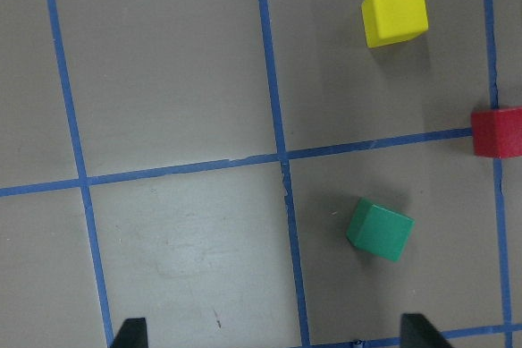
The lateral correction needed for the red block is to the right.
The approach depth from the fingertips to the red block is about 26.9 centimeters.
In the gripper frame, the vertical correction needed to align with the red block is 7.7 centimeters up.
